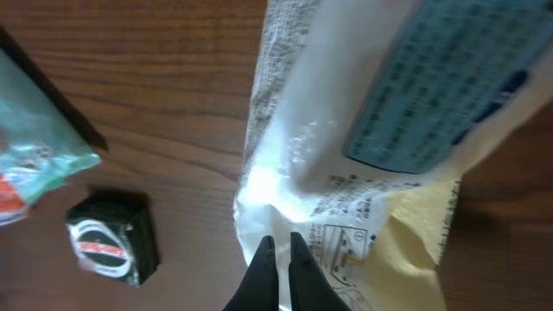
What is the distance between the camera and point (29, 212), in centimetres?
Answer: 27.9 cm.
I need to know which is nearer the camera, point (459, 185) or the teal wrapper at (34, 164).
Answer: Point (459, 185).
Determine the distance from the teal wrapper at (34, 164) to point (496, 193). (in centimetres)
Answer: 29.8 cm.
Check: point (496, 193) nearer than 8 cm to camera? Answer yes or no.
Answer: No.
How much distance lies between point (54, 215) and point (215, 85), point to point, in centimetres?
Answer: 22.6 cm.
